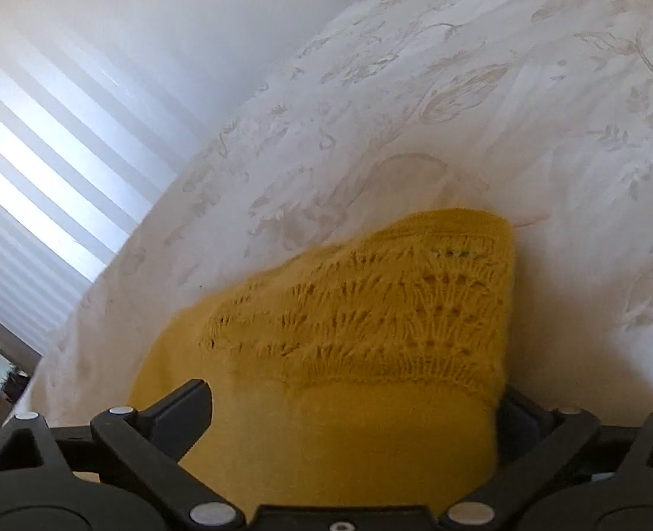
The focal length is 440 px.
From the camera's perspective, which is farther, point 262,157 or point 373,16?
point 373,16

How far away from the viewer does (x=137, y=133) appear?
3.661ft

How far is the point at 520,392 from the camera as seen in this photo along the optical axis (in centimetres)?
9.6

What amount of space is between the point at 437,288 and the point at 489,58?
0.185 metres

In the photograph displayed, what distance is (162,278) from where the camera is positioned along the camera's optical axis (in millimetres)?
426

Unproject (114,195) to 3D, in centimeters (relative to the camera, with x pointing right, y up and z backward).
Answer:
(-61.4, 20.8, -113.4)

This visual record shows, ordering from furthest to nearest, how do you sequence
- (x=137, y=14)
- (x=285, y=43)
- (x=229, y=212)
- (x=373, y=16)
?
(x=285, y=43), (x=137, y=14), (x=373, y=16), (x=229, y=212)

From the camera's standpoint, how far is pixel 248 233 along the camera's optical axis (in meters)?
0.315

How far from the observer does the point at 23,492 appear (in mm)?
49

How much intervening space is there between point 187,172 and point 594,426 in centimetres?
64.1

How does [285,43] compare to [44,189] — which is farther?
[285,43]

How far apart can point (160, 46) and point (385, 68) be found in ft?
3.298

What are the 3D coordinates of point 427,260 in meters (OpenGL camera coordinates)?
(0.031, 0.002, -0.131)

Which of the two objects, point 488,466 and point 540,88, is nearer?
point 488,466

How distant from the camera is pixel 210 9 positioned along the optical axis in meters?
1.092

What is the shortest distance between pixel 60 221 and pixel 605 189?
131.2cm

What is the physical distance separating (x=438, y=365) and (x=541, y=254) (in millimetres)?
49

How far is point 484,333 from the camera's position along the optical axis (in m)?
0.106

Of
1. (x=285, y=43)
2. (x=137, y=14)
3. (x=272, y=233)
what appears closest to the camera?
(x=272, y=233)

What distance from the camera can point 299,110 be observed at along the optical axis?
450 millimetres

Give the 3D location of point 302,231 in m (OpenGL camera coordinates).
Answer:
(-0.014, 0.020, -0.252)

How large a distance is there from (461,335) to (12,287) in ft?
4.946

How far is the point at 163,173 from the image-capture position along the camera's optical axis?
117.3cm
